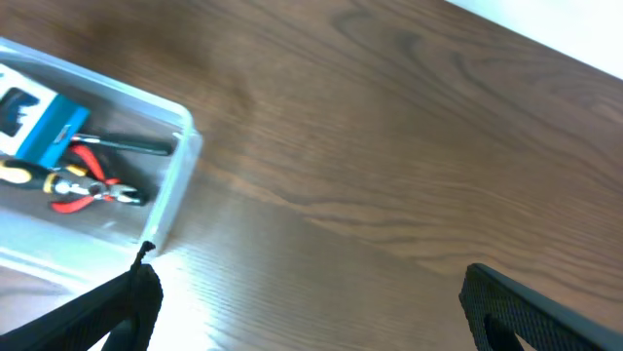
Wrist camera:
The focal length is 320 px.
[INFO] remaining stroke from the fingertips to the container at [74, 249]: 22.7 cm.
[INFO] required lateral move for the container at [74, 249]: Left.
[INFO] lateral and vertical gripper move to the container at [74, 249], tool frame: 28.0 cm left, 16.4 cm down.
